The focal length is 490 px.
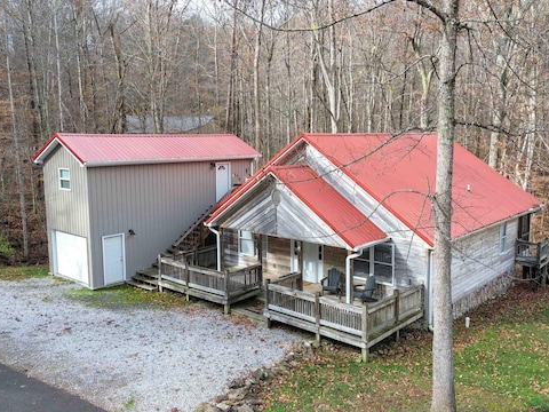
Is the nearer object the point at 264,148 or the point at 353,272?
the point at 353,272

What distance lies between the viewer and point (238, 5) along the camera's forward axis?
2714 centimetres

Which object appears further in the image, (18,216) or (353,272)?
(18,216)

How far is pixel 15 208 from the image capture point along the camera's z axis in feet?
92.7

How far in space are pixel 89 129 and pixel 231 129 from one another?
31.3 ft

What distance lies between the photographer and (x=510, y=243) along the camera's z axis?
17894mm

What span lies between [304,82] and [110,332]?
22.2 metres

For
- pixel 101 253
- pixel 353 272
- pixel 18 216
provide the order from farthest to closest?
1. pixel 18 216
2. pixel 101 253
3. pixel 353 272

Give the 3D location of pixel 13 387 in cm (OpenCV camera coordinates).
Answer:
(-529, 367, 1004)

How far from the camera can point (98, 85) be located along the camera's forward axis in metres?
34.6

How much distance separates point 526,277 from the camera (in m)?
18.8

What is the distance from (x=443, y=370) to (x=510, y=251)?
11.8 meters

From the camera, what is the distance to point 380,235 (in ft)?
43.4

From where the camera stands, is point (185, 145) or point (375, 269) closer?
point (375, 269)

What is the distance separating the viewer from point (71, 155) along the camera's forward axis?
16.9m

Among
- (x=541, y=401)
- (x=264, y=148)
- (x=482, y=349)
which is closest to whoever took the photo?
(x=541, y=401)

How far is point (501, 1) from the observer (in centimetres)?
1712

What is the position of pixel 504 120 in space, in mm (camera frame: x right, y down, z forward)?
(10821, -3999, 22911)

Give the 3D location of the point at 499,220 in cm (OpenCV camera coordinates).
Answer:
(713, 45, 1548)

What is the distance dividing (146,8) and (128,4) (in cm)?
296

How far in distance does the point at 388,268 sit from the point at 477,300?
12.9 feet

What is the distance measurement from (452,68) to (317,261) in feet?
29.5

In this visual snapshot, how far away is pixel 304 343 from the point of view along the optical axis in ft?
39.6
